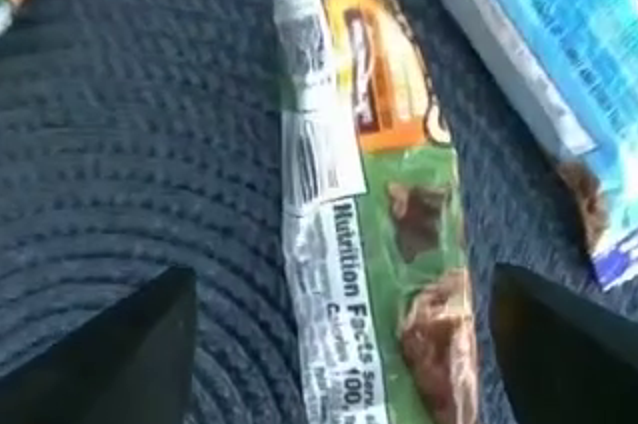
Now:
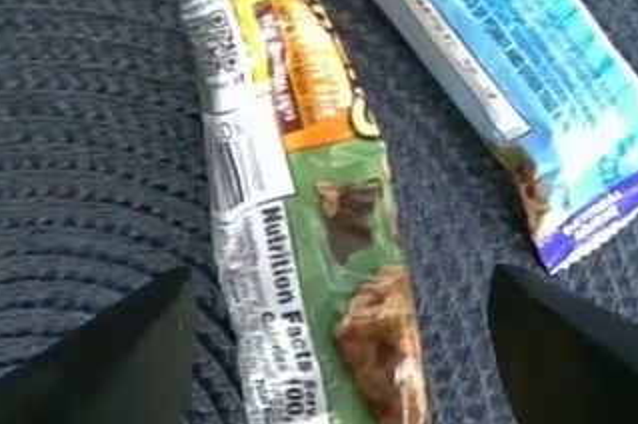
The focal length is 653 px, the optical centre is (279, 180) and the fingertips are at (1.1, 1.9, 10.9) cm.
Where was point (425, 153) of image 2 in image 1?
[488, 163]
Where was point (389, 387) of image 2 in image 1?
[445, 383]
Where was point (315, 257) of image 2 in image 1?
[382, 254]
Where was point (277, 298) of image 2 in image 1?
[343, 290]
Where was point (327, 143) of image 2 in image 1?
[400, 146]
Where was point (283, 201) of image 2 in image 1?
[354, 198]
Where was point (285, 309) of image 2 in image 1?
[350, 301]
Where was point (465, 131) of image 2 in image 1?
[528, 145]
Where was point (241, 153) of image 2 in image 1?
[319, 150]
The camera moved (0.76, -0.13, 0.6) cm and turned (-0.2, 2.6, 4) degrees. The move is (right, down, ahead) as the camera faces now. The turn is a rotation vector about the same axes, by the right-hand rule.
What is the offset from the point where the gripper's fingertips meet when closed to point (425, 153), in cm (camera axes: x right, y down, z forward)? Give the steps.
Same point in image 1: (488, 163)
Lens distortion: small
Without the rotation = (488, 163) rotated by (0.2, -2.6, -4) degrees = (454, 148)
Parallax in x = 454 - 425 = 29 px
Pixels from centre = 454 - 279 = 175 px
Depth = (focal length * move right - pixels from centre * move ahead) / parallax = (653 * 0.76 - 175 * 0.6) / 29 = (496.28 - 105) / 29 = 391.28 / 29 = 13.5 cm
Right of the camera = (x - centre x) * depth / focal length = (425 - 279) * 13.5 / 653 = 3.0 cm
Down from the camera = (y - centre y) * depth / focal length = (153 - 180) * 13.5 / 653 = -0.6 cm
From the fingertips = (right, down, depth) - fingertips = (3.0, -0.6, 13.5) - (1.1, 1.9, 10.9) = (1.9, -2.5, 2.6) cm
Between the fingers? no
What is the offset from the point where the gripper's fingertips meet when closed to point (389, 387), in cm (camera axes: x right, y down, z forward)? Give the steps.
Same point in image 1: (445, 383)
Lens distortion: small
Without the rotation = (445, 383) rotated by (0.2, -2.6, -4) degrees = (427, 367)
Parallax in x = 427 - 389 = 38 px
Pixels from centre = 427 - 279 = 148 px
Depth = (focal length * move right - pixels from centre * move ahead) / parallax = (653 * 0.76 - 148 * 0.6) / 38 = (496.28 - 88.8) / 38 = 407.48 / 38 = 10.7 cm
Right of the camera = (x - centre x) * depth / focal length = (389 - 279) * 10.7 / 653 = 1.8 cm
Down from the camera = (y - centre y) * depth / focal length = (387 - 180) * 10.7 / 653 = 3.4 cm
From the fingertips = (right, down, depth) - fingertips = (1.8, 3.4, 10.7) - (1.1, 1.9, 10.9) = (0.7, 1.5, -0.2) cm
Between the fingers? maybe
